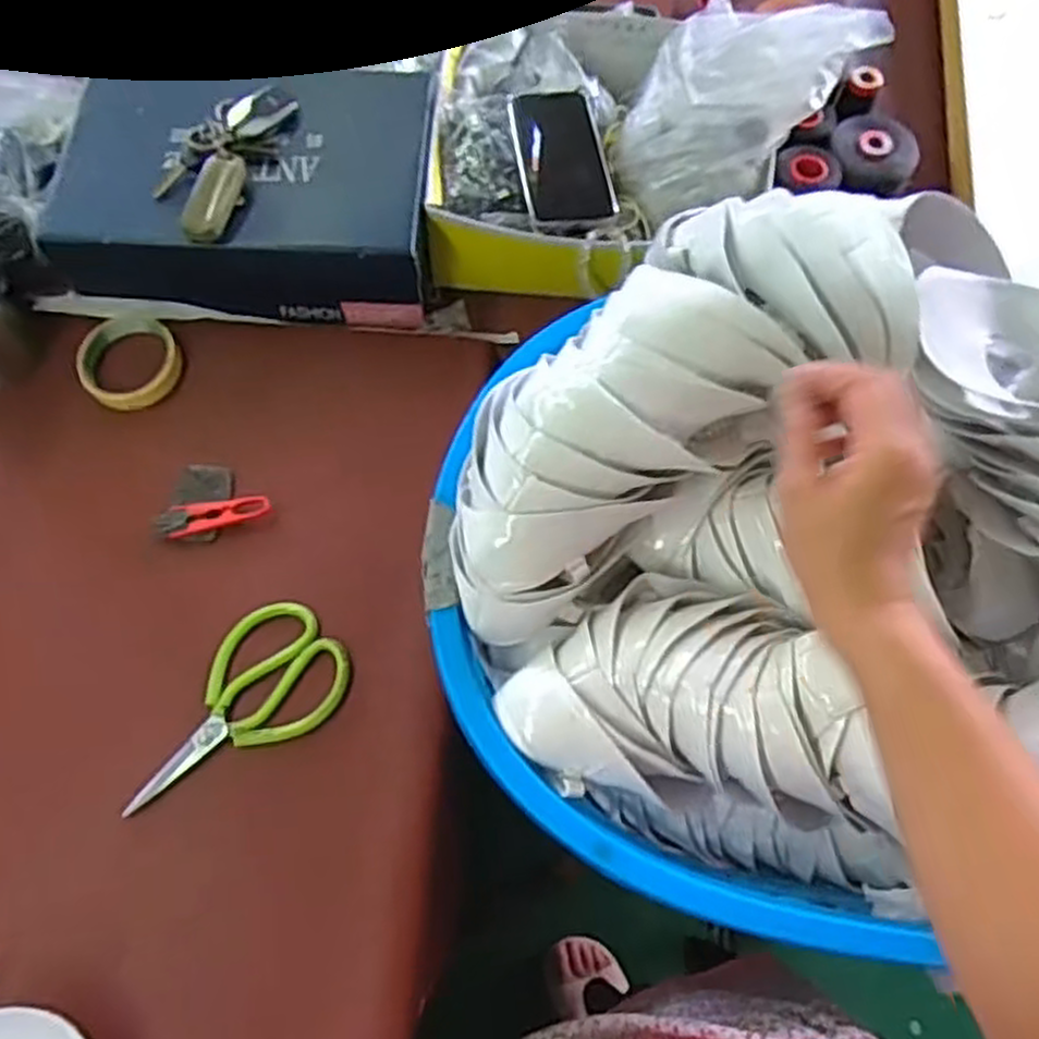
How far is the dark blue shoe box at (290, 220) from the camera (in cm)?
78.5
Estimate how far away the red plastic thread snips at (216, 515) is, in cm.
71.2
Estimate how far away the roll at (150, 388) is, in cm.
79.0
